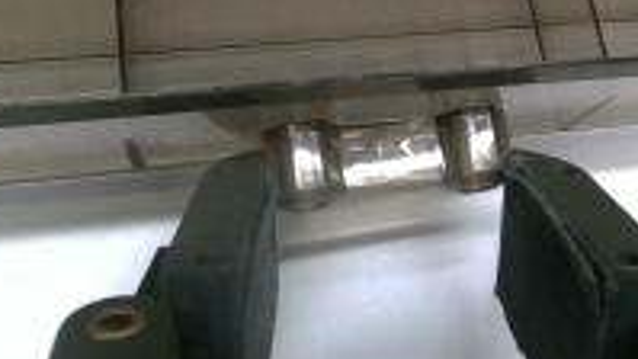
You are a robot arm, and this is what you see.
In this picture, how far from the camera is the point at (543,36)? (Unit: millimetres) 118 mm.
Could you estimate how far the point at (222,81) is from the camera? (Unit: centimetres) 10.2 cm.
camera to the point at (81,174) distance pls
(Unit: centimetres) 10.9 cm.
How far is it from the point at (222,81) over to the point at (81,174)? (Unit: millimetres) 28 mm.
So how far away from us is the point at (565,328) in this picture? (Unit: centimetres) 7.7 cm.
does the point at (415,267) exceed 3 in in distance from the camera Yes.
